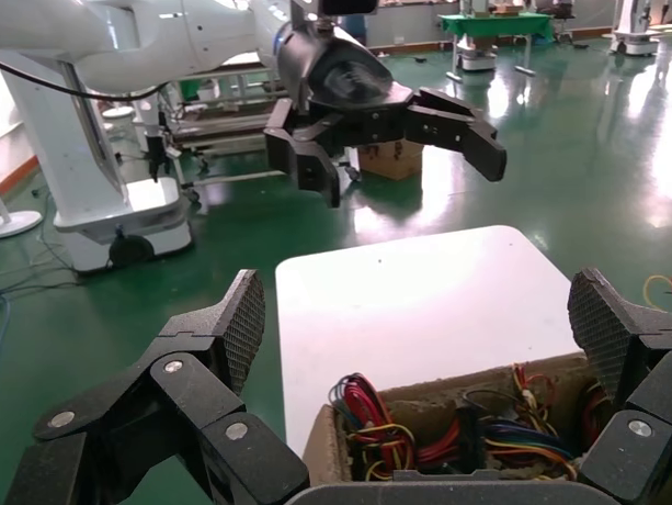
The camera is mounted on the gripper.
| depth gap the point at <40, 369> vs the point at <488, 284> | 0.73m |
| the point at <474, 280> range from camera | 0.96m |
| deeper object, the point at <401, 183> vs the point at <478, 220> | the point at <401, 183> |
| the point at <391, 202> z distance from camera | 2.54m |
